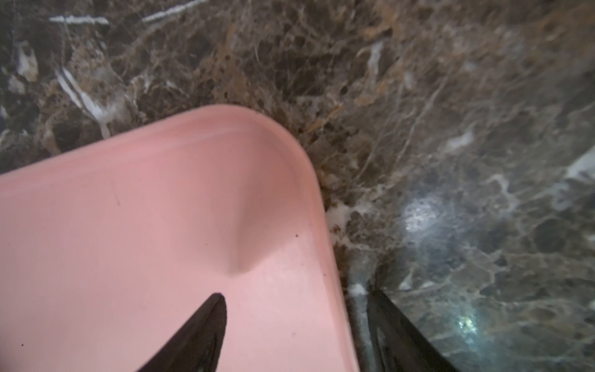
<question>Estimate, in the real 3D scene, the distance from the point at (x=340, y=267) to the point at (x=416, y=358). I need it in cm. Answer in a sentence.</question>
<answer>My estimate is 4.3 cm.</answer>
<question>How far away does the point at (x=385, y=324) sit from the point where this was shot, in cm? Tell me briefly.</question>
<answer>Estimated at 7.6 cm.</answer>
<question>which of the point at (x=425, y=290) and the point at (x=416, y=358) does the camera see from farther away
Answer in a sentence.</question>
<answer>The point at (x=425, y=290) is more distant.</answer>
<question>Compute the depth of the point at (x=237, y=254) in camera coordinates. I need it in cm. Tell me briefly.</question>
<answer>Maybe 10.4 cm.</answer>
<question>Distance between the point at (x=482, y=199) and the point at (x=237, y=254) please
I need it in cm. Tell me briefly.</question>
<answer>Just about 10.6 cm.</answer>
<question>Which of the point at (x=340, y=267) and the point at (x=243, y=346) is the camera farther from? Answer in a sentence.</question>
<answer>That would be the point at (x=243, y=346).</answer>
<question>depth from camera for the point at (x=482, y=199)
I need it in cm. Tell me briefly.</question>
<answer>Approximately 7.8 cm.</answer>
